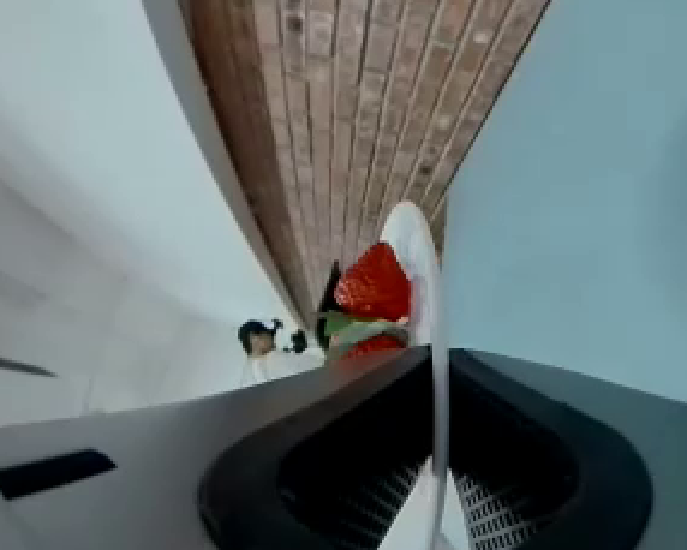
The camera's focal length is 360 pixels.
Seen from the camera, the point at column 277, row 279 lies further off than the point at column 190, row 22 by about 1.56 metres.
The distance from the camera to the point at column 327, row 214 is 1.39 metres.
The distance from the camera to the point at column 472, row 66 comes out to 0.57 metres.
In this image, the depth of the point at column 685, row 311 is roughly 0.18 metres.
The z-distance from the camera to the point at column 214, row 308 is 3.39 metres.
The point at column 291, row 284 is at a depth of 2.67 metres.
